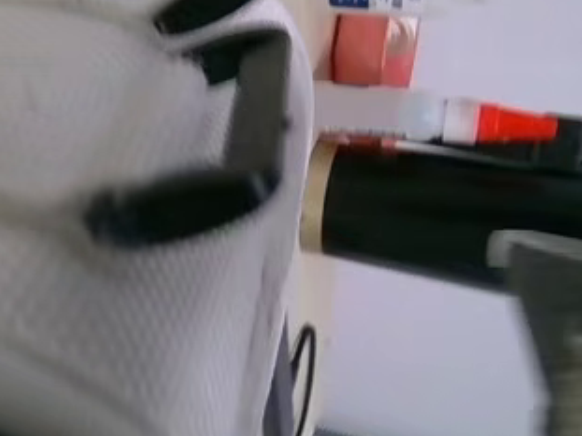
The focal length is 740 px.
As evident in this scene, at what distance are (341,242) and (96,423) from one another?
1.185ft

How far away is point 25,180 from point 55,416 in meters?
0.020

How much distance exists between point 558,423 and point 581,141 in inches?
11.96

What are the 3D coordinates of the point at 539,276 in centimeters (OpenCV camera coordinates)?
(2.9, 0.7, 9.2)

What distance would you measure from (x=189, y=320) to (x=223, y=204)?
1.0 centimetres

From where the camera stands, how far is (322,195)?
15.71 inches

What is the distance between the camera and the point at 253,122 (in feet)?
0.214

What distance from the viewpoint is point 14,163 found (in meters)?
0.058

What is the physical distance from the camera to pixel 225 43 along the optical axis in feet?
0.257

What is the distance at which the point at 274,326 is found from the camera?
79 mm

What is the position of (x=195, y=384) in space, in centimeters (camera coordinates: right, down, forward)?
(-0.8, 1.3, 5.9)

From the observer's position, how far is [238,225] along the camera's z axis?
0.207ft

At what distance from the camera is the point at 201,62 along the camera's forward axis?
77 millimetres

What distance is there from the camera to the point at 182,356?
58 millimetres

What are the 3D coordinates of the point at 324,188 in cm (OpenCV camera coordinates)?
(1.7, -1.6, 39.8)

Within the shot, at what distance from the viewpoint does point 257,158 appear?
6.1 cm

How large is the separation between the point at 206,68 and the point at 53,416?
4.1cm
